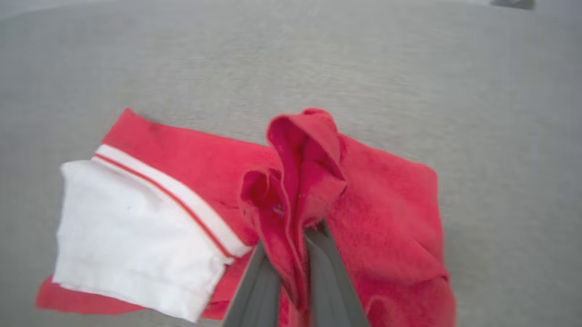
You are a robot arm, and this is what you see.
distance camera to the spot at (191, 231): 16.7 cm
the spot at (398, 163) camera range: 17.4 cm
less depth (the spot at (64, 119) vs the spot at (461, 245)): The spot at (461, 245)
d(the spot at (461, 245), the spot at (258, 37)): 29.3 cm
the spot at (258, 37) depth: 27.2 cm
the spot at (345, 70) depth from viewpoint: 23.6 cm
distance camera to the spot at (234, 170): 19.0 cm
